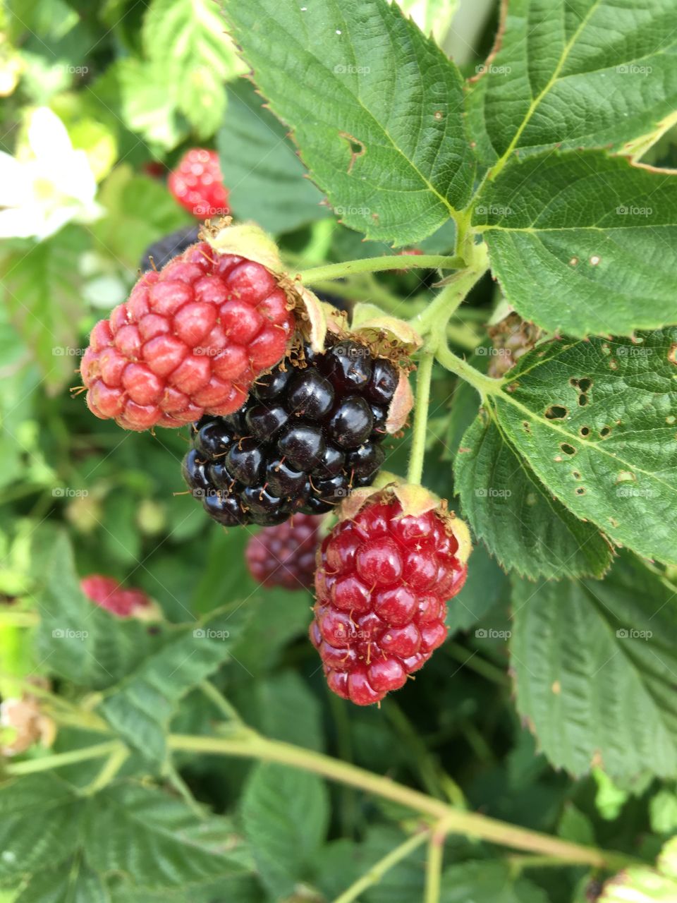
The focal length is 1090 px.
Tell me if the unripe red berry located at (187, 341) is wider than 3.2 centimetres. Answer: Nope
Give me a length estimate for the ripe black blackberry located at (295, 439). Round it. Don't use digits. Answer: Three centimetres
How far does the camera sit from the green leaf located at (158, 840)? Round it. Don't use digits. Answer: Sixteen centimetres
